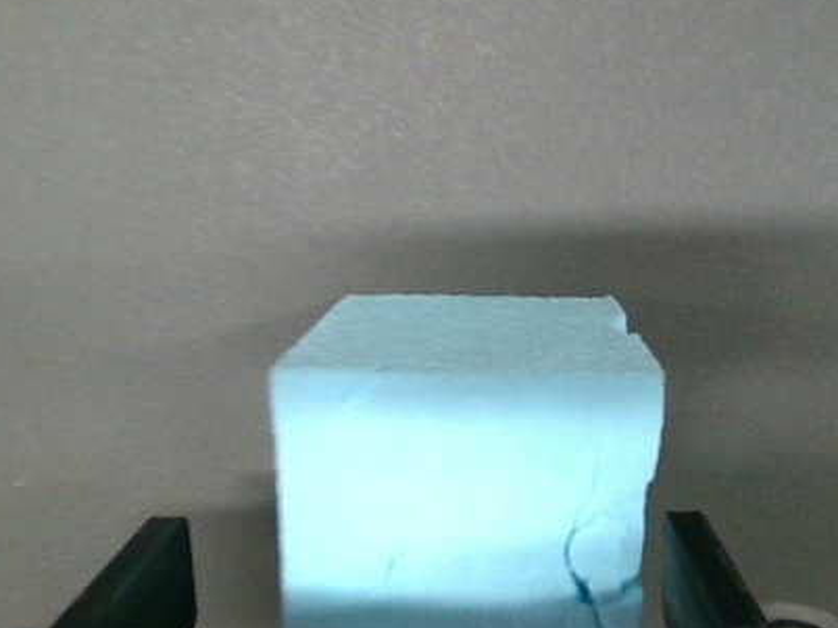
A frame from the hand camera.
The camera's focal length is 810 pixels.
To aim at the block at pixel column 467, row 441, where should the TCP go, across and up or down? In millimetres, please. Just the number. Use signs: + is right and up.

(8, 41)

